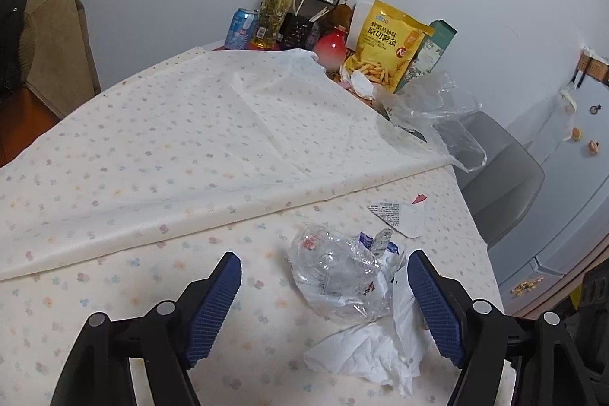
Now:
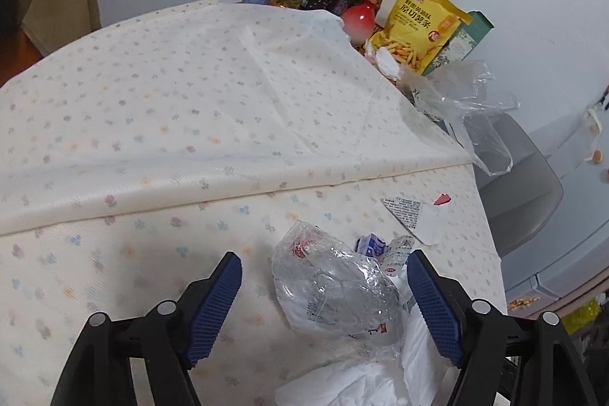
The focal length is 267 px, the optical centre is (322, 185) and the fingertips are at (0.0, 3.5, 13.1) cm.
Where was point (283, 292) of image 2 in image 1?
[300, 278]
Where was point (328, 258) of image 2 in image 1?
[327, 242]
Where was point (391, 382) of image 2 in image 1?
[390, 339]
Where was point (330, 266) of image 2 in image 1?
[329, 248]
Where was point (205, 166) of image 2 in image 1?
[230, 196]
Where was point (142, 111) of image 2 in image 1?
[167, 159]
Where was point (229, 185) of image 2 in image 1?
[250, 209]
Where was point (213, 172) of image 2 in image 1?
[236, 200]
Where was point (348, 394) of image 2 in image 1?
[359, 352]
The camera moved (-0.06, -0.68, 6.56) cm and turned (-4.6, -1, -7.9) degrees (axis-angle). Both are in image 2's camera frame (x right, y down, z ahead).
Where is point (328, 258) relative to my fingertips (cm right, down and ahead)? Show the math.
In image 1: (327, 242)
Lens distortion: small
With the camera's turn undone = (327, 242) rotated by (4.6, 1, 7.9) degrees = (325, 220)
Disparity in y = 220 - 258 = -38 px
Pixels from centre = 220 - 185 = 35 px
Depth = (focal length * move down - pixels from centre * move ahead) / disparity = (267 * (-0.68) - 35 * 6.56) / (-38) = (-181.56 - 229.6) / (-38) = -411.16 / (-38) = 10.8 cm
Right of the camera = (x - centre x) * depth / focal length = (328 - 322) * 10.8 / 267 = 0.2 cm
Down from the camera = (y - centre y) * depth / focal length = (258 - 185) * 10.8 / 267 = 3.0 cm
From the fingertips = (right, down, depth) - fingertips = (0.2, 3.0, 10.8) - (0.0, 3.5, 13.1) = (0.2, -0.5, -2.3) cm
Would closing now pinch that exact spot? maybe
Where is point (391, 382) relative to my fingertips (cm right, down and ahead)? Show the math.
In image 1: (390, 339)
Lens distortion: too large to triangulate
Estimated depth: about 12.9 cm
Right of the camera: about 4.3 cm
Down from the camera: about 12.4 cm
From the fingertips = (right, down, depth) - fingertips = (4.3, 12.4, 12.9) - (0.0, 3.5, 13.1) = (4.3, 8.9, -0.2) cm
Would closing now pinch that exact spot? no
